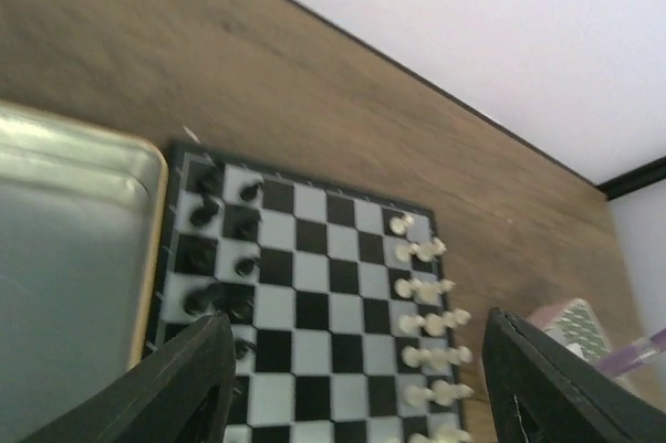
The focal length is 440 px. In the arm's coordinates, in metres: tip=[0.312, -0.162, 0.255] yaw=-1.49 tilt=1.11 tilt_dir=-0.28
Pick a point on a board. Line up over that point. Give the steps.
Board: at (324, 377)
Going straight down, the gripper lands at: (134, 413)
Error right in the image ~ 0.125 m
Error up in the image ~ 0.028 m
Image right, in the arm's axes = (cos(yaw), sin(yaw)) = (cos(-1.49), sin(-1.49)) = (0.081, -0.997)
Image up, in the arm's axes = (-sin(yaw), cos(yaw)) = (0.997, 0.081)
Move = error right * image right + error up * image up = 0.125 * (0.081, -0.997) + 0.028 * (0.997, 0.081) = (0.038, -0.122) m
Goal = tip + move = (0.312, -0.162) + (0.038, -0.122) = (0.350, -0.284) m
Length of the move = sqrt(0.038**2 + (-0.122)**2) = 0.128 m
Lined up before the move (within 0.02 m)? 0.128 >= 0.02, so no
